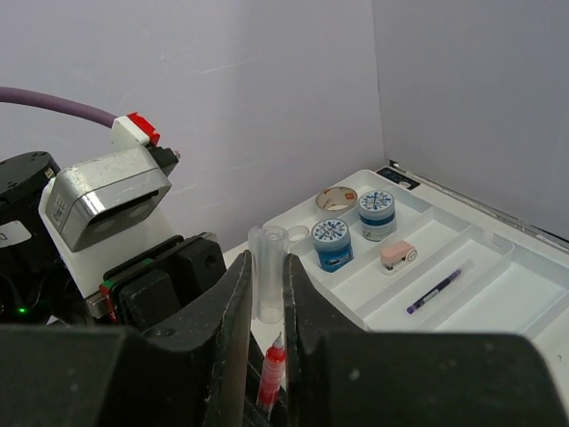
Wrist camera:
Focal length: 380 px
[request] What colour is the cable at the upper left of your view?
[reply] The cable is purple.
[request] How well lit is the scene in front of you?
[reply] The scene is lit well enough to see the objects clearly, though the gripper fingers in the foreground look dark.
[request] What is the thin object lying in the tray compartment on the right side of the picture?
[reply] It is a pen.
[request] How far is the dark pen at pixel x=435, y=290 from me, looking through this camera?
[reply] 56.5 cm
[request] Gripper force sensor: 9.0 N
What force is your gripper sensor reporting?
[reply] My gripper force sensor is reporting 9.0 N.
